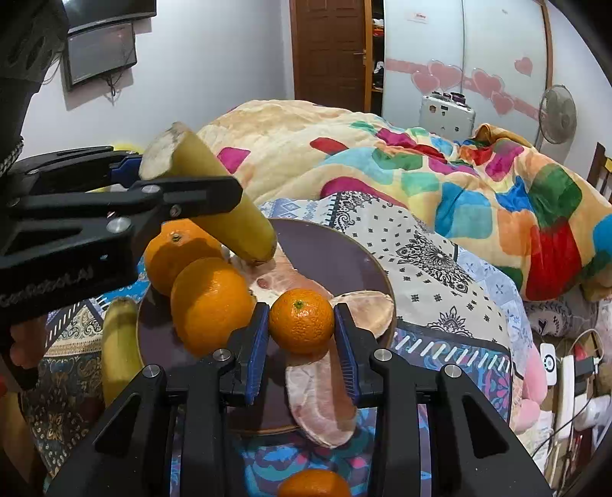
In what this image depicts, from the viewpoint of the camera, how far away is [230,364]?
71 millimetres

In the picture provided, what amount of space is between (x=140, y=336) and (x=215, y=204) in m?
0.119

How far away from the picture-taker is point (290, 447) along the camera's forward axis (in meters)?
0.103

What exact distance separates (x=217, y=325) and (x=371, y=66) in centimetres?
199.1

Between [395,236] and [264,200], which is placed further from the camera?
[264,200]

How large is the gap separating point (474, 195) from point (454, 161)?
1.198 feet

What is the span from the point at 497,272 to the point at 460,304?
9.06 inches

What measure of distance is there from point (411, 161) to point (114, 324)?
590 millimetres

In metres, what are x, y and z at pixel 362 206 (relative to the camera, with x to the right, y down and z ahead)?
(0.087, -0.065, 0.313)

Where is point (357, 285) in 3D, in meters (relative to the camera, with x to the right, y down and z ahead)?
(0.045, 0.024, 0.176)

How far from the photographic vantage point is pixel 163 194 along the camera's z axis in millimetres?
79

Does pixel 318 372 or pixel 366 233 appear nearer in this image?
pixel 318 372

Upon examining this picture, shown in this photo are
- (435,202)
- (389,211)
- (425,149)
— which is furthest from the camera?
(425,149)

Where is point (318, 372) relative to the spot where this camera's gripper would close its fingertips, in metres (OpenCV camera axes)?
(0.009, 0.022, -0.023)

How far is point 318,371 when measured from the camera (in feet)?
0.351

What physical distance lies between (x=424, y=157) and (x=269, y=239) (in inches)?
20.45

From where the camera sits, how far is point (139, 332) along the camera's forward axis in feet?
0.457

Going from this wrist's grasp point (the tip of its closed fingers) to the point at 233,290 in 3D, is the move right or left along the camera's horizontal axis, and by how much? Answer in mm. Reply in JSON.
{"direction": "left", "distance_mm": 34}

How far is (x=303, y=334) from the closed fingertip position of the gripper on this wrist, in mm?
27

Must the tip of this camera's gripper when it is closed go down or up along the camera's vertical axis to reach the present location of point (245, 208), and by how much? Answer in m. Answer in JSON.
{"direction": "up", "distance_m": 0.064}

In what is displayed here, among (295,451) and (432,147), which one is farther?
(432,147)

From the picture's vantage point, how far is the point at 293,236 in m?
0.224

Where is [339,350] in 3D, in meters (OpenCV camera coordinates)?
(0.018, 0.043, 0.098)

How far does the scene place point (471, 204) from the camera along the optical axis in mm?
349

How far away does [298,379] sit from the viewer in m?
0.104

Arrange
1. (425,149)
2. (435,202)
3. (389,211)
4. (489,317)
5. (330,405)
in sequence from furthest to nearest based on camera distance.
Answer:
(425,149) > (435,202) > (389,211) > (489,317) > (330,405)

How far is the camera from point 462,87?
1.087m
